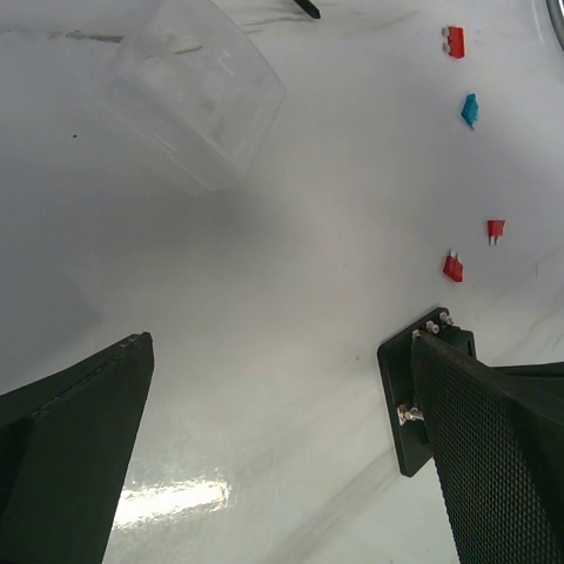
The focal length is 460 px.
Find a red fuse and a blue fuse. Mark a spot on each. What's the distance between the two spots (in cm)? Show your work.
Red fuse: at (455, 34), depth ~ 30.0 cm
Blue fuse: at (468, 114), depth ~ 31.3 cm
Difference in the image plane ~ 5.0 cm
Depth difference = 31.3 - 30.0 = 1.3 cm
Straight-line distance = sqrt(difference in the image plane**2 + depth difference**2) = sqrt(5.0**2 + 1.3**2) = 5.2 cm
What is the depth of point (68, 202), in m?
0.153
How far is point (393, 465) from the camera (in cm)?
27.1
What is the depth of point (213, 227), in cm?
18.9
